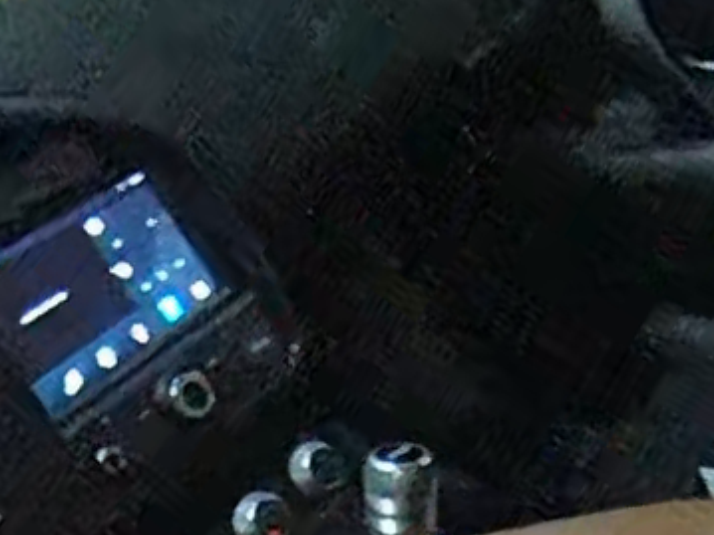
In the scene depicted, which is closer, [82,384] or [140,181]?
[82,384]

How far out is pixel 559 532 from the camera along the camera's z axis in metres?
0.433

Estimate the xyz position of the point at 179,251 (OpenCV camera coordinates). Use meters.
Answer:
(-0.115, -0.010, 0.737)

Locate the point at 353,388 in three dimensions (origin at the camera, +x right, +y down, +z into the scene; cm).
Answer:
(-0.3, 7.9, 73.7)

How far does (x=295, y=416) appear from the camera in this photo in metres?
0.739

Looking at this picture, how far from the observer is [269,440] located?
731mm

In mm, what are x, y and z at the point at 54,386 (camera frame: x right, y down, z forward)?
(-176, 70, 659)

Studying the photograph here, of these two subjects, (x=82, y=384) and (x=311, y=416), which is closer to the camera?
(x=82, y=384)

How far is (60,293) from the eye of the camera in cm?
67.5

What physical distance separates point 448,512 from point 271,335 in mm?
163

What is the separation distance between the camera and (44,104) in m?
0.704

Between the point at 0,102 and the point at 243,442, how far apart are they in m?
0.262

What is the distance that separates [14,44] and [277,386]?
269mm

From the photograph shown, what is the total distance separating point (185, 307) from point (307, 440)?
11.7cm

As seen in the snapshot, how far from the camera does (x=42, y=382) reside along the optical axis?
2.158 feet

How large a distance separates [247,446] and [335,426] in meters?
0.059

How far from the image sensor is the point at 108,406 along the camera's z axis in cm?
68.0

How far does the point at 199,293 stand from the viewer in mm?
740

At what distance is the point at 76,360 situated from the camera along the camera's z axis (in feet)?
2.217

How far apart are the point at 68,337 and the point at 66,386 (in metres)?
0.031
